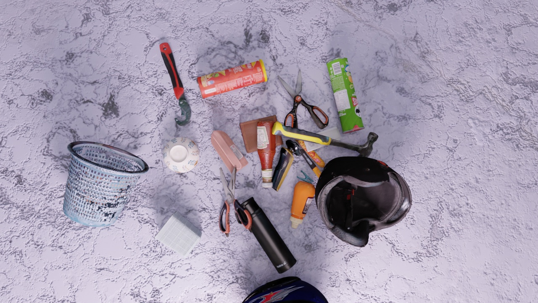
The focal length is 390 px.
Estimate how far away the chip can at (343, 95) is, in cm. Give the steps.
Edges: (336, 58), (354, 131)
Physical size parallel to the image plane ≈ 24.0 cm
Size in pixels = sqrt((354 - 336)^2 + (131 - 58)^2) = 75 px
Distance from the camera = focal length * physical size / size in pixels = 390 * 24.0 / 75 = 124.8 cm
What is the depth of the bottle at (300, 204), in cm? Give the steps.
Edges: (303, 180), (296, 228)
Physical size parallel to the image plane ≈ 15.0 cm
Size in pixels = sqrt((303 - 296)^2 + (228 - 180)^2) = 49 px
Distance from the camera = focal length * physical size / size in pixels = 390 * 15.0 / 49 = 119.4 cm
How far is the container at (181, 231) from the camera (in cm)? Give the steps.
Edges: (164, 224), (194, 246)
Physical size parallel to the image plane ≈ 11.3 cm
Size in pixels = sqrt((194 - 164)^2 + (246 - 224)^2) = 37 px
Distance from the camera = focal length * physical size / size in pixels = 390 * 11.3 / 37 = 119.1 cm
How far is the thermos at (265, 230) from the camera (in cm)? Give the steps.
Edges: (236, 200), (289, 269)
Physical size parallel to the image plane ≈ 27.1 cm
Size in pixels = sqrt((289 - 236)^2 + (269 - 200)^2) = 87 px
Distance from the camera = focal length * physical size / size in pixels = 390 * 27.1 / 87 = 121.5 cm
